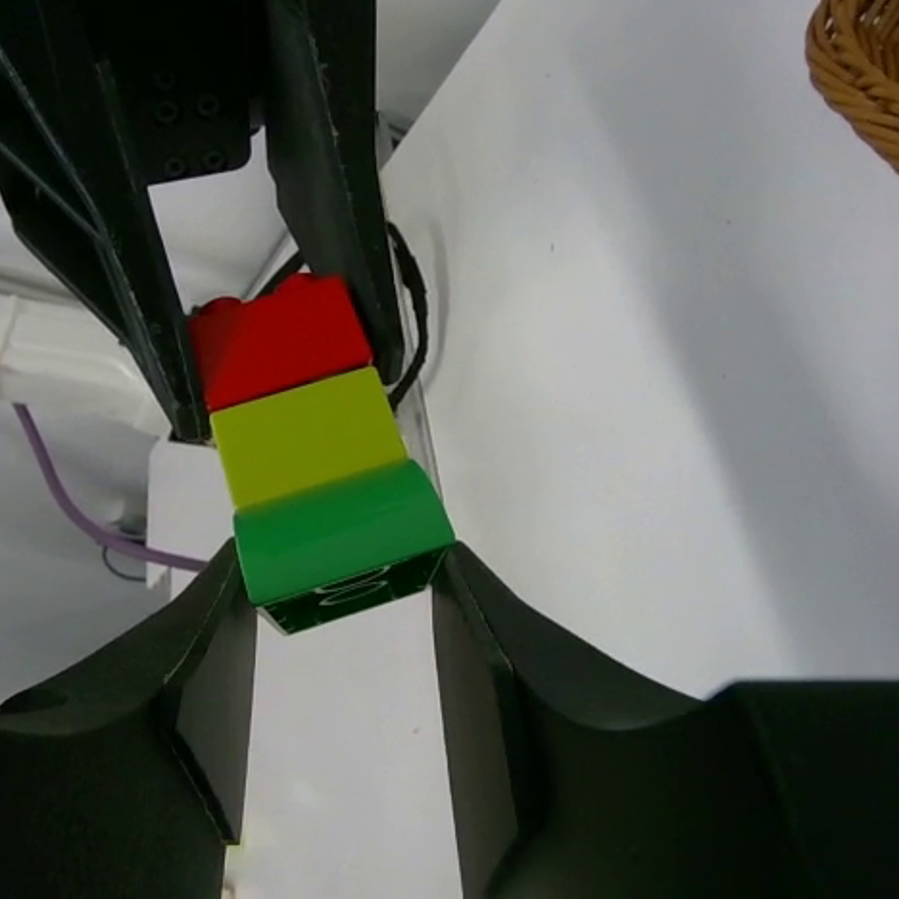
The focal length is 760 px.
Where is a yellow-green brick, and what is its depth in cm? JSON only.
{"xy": [291, 442], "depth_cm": 13.2}
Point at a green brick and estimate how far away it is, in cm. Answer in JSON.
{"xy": [333, 552], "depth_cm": 11.6}
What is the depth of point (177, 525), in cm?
95.3
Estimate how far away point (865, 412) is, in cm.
27.4
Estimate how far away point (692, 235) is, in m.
0.357
